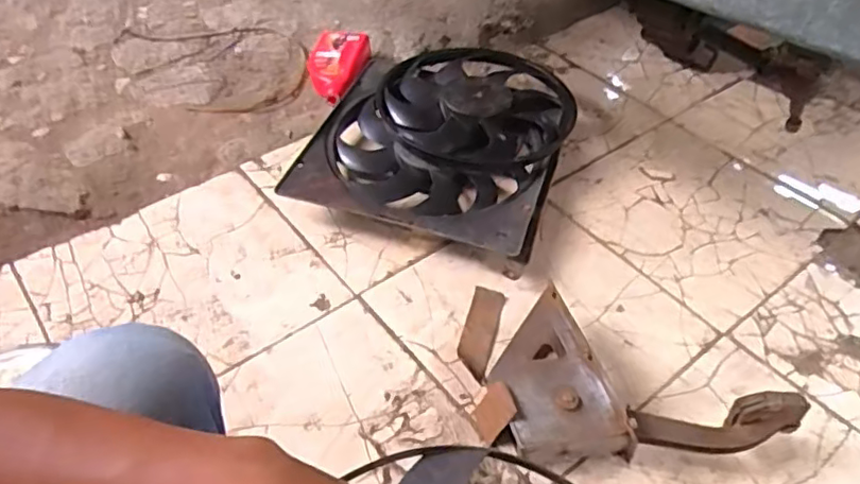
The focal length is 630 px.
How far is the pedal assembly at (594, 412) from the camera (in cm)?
82.5
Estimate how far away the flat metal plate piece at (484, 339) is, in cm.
97.0
